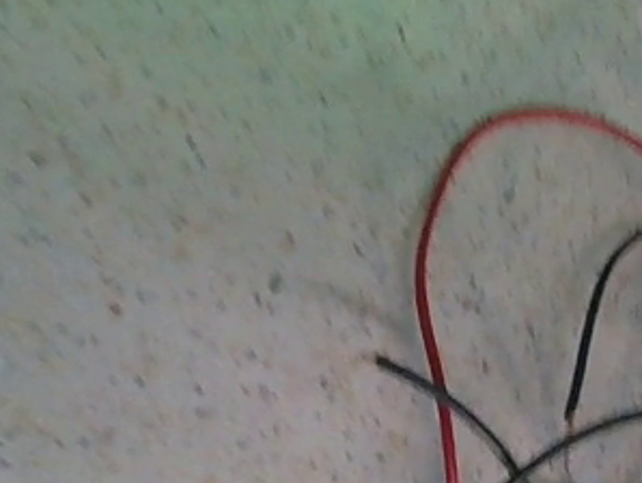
40 centimeters: is point <466, 115> farther than that from the camera? Write 1 for yes and 0 for no.
Answer:
0
Judge whether point <67, 143> lies more than 10 centimeters away from the camera. Write 1 for yes and 0 for no.
Answer:
1
Which one is closer to the lens, point <490, 415> or point <31, 460>, in this image? Tell me briefly.
Answer:
Comparing point <490, 415> and point <31, 460>, the smaller distance from the camera belongs to point <31, 460>.
Estimate the real-world distance between point <337, 261> and point <466, 115>. No need to be exact. Tell me briefly.
Answer:
distance from point <337, 261> to point <466, 115> is roughly 7 centimeters
quick q: point <298, 106> under 10 centimeters from the cam? Write 1 for yes and 0 for no.
Answer:
0
Find the distance between point <337, 261> and the camera. No need to be exact. Tell me briefly.
Answer:
Point <337, 261> is at a depth of 23 centimeters.
